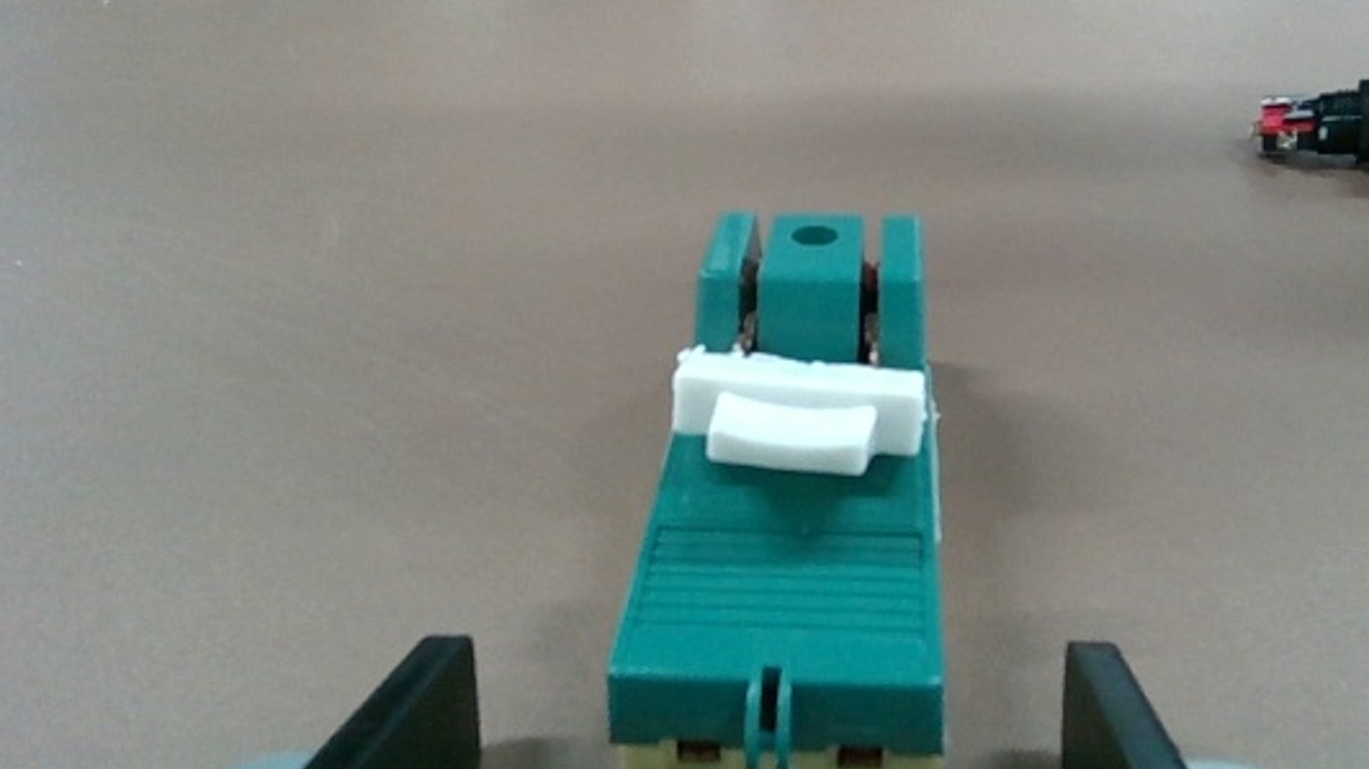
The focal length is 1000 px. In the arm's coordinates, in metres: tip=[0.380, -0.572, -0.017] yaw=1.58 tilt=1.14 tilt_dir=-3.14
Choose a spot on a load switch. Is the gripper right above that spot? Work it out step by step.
Load switch: pixel (786, 582)
Spot straight below the gripper: (768, 699)
Gap right in the image ~ 0.004 m
Gap up in the image ~ -0.009 m, after correcting for the viewing angle (in raw pixels, the point is above the landing spot)
Image right, in the arm's axes = (cos(yaw), sin(yaw)) = (cos(1.58), sin(1.58)) = (-0.009, 1.000)
Image up, in the arm's axes = (-sin(yaw), cos(yaw)) = (-1.000, -0.009)
Move = gap right * image right + gap up * image up = 0.004 * (-0.009, 1.000) + (-0.009) * (-1.000, -0.009) = (0.009, 0.004) m
Target = tip + move = (0.380, -0.572) + (0.009, 0.004) = (0.389, -0.568) m
Length of the move = sqrt(0.009**2 + 0.004**2) = 0.010 m
Lined up (within 0.02 m)? 0.010 < 0.02, so yes
